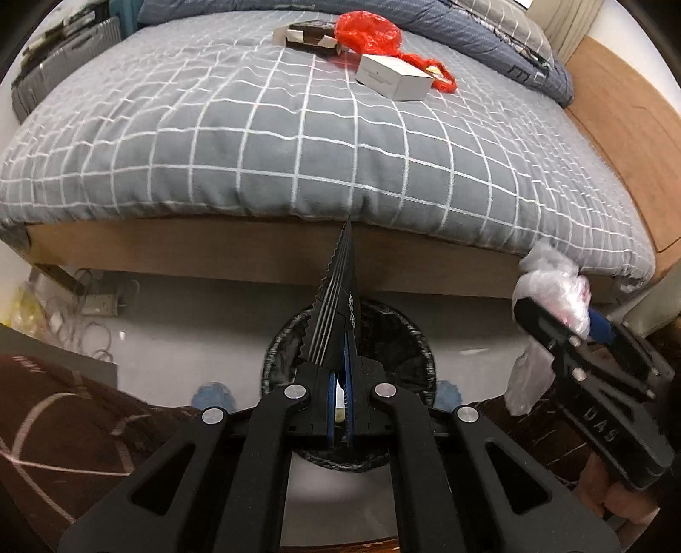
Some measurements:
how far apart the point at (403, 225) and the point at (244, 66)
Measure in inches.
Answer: about 10.8 in
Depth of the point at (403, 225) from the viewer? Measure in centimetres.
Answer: about 24.2 cm
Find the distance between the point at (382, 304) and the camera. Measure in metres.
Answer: about 0.429 m
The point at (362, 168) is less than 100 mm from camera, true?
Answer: no
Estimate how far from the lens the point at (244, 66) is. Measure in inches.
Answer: about 8.9 in
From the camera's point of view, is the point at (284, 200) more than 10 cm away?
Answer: yes
